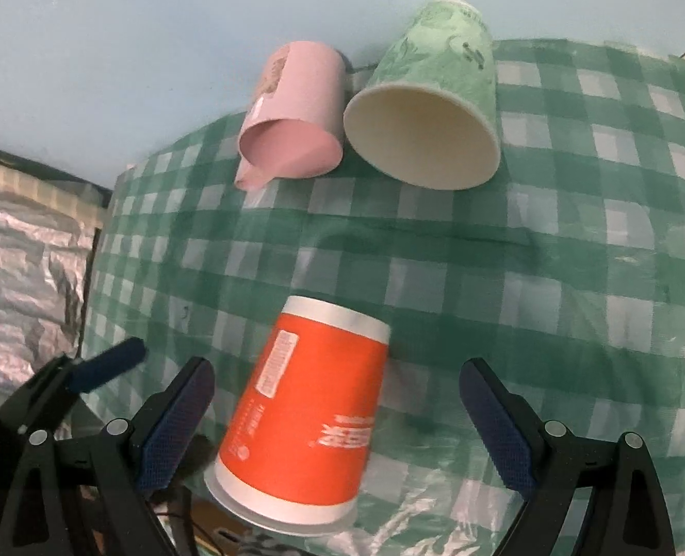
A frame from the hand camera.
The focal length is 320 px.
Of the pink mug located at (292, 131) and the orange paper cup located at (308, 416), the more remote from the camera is the pink mug.
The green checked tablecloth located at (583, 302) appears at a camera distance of 13.8 cm.
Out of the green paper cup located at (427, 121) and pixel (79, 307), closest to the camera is the green paper cup located at (427, 121).
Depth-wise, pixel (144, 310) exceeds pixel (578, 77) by 15.0 cm.
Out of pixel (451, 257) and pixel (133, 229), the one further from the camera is pixel (133, 229).
